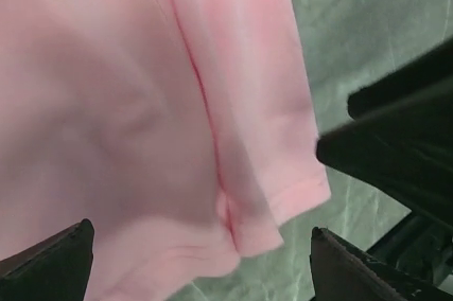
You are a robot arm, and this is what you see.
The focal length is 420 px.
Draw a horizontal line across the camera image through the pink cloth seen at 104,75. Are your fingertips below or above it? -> Below
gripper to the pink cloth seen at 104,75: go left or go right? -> Left
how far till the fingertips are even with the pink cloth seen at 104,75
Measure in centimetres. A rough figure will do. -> 7 centimetres
